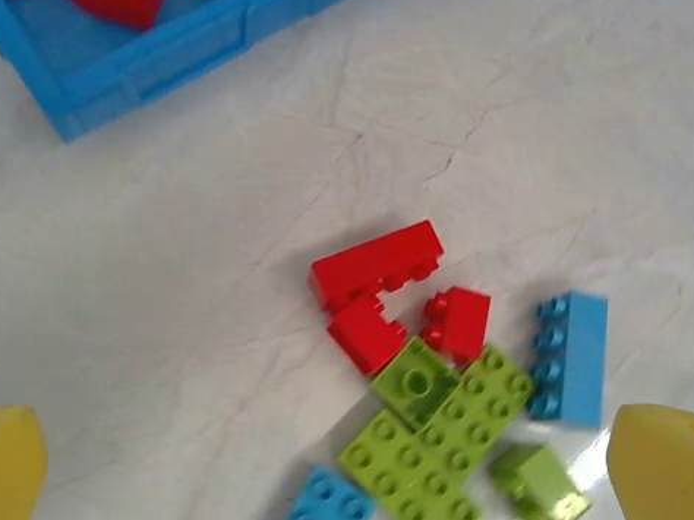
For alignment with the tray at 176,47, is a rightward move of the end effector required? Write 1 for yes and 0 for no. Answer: 0
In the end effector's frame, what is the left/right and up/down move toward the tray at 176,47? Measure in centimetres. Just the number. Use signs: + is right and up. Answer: [-7.1, 2.4]
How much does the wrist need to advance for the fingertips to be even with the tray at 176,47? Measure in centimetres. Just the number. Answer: 22.3
